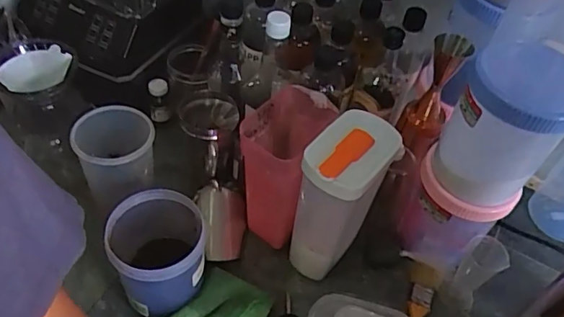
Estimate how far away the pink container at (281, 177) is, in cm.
70.3
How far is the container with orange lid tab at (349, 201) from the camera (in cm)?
66.9
